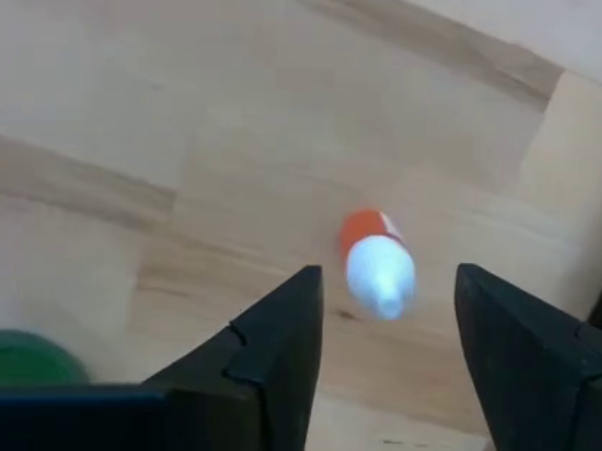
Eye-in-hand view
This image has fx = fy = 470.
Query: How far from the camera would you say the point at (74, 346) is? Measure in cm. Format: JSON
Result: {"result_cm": 16.2}
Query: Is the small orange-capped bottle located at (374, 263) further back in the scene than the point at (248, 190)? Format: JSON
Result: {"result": false}
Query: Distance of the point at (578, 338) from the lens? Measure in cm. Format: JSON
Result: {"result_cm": 6.5}
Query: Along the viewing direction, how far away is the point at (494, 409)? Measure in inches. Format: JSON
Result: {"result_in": 3.3}
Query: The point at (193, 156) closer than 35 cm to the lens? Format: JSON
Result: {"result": true}
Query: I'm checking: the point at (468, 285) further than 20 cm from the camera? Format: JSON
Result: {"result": false}
